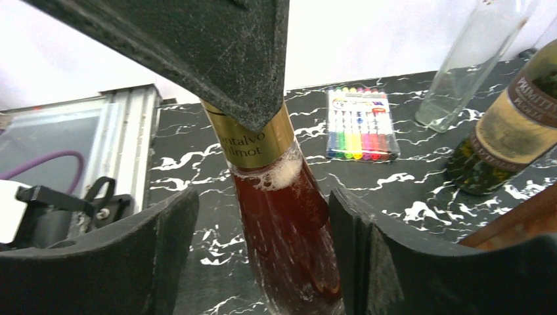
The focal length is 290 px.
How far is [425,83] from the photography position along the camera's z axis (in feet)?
1.662

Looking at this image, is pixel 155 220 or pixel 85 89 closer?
pixel 155 220

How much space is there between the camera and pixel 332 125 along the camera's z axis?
44.3 cm

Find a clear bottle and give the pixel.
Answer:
[473,65]

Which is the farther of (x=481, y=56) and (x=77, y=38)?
(x=77, y=38)

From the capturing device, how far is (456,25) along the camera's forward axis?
1.625 ft

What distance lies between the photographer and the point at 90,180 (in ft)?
1.367

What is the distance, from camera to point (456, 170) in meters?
0.378

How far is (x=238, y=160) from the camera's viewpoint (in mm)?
105

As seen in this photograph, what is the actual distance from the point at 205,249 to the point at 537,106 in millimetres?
378

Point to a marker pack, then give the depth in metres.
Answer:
(361, 125), 0.439 metres

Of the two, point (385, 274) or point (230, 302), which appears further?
point (230, 302)

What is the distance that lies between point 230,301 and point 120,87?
412 millimetres

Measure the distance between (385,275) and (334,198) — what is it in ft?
0.201

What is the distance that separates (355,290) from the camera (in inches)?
3.86

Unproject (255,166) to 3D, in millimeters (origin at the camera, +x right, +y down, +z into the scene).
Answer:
(-9, 2, 106)

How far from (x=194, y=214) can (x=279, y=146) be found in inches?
2.48

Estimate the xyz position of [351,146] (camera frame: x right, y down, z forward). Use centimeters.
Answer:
(10.5, -2.0, 41.8)

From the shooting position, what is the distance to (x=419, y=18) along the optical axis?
0.475 meters
